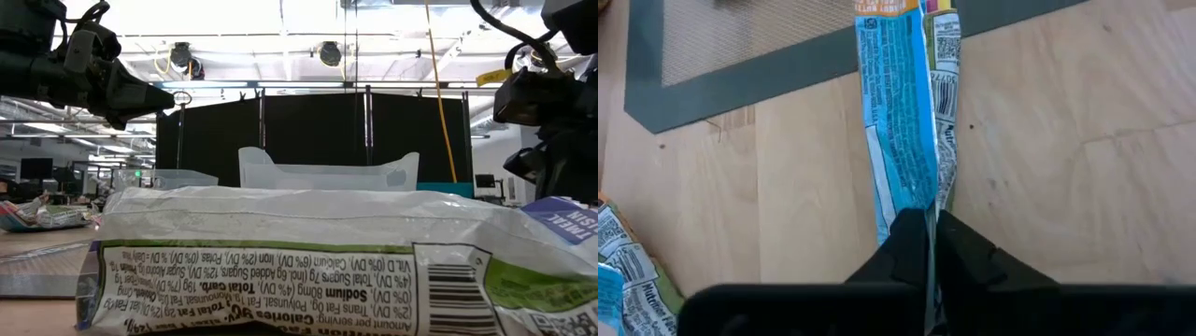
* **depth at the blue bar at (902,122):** 11 centimetres
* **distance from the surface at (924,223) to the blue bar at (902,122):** 4 centimetres
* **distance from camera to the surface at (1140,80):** 11 centimetres
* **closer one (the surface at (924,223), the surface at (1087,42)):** the surface at (924,223)
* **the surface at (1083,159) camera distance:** 11 centimetres
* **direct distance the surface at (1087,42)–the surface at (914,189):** 9 centimetres
